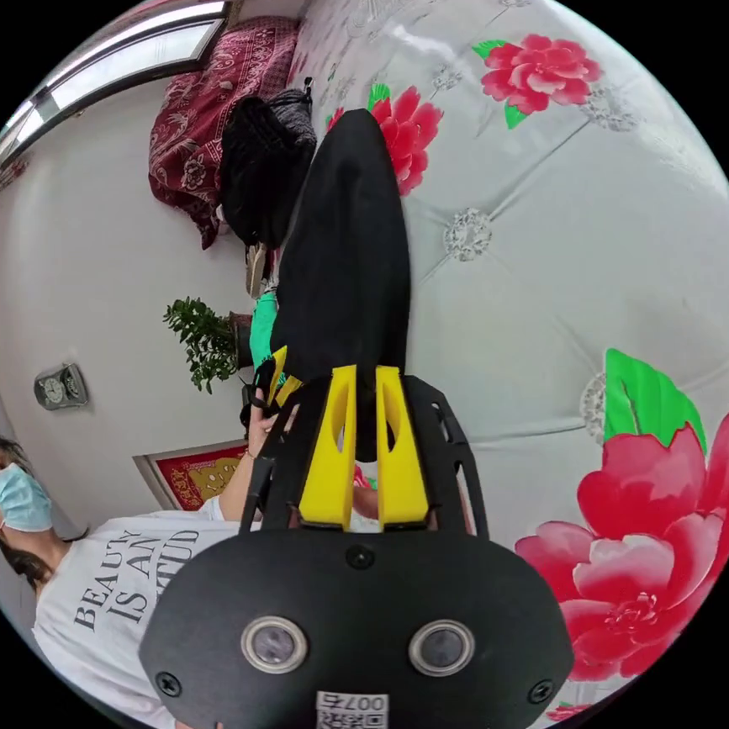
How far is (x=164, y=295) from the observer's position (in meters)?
1.288

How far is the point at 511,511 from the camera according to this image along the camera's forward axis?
123 millimetres

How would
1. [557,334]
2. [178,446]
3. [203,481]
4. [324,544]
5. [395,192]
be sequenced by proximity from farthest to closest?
[203,481] > [178,446] > [395,192] > [557,334] > [324,544]

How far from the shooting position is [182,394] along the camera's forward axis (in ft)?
5.101

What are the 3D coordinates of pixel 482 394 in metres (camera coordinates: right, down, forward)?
(0.080, 0.020, 0.149)

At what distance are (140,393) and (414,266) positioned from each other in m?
2.176

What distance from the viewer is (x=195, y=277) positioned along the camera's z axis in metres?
1.357

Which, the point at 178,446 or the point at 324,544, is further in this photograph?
the point at 178,446

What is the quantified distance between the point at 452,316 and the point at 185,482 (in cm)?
298.0

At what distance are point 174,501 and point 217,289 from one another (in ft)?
8.093

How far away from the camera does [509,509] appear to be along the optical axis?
0.125 metres

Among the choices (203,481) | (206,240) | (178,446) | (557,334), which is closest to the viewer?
(557,334)

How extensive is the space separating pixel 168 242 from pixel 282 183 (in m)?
1.427

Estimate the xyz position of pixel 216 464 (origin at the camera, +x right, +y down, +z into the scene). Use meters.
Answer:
(-1.532, 1.031, 2.034)

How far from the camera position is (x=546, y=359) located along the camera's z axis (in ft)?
0.353

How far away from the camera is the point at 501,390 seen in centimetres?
13.5

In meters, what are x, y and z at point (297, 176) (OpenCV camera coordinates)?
(-0.154, -0.452, 0.450)

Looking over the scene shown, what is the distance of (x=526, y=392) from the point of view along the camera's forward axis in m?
0.119

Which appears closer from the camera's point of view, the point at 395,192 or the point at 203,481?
the point at 395,192

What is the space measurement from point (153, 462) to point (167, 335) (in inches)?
56.32

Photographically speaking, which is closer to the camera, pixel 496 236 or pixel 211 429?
pixel 496 236

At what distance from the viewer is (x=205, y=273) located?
138.0 cm

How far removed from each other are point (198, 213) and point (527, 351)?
1.818 m
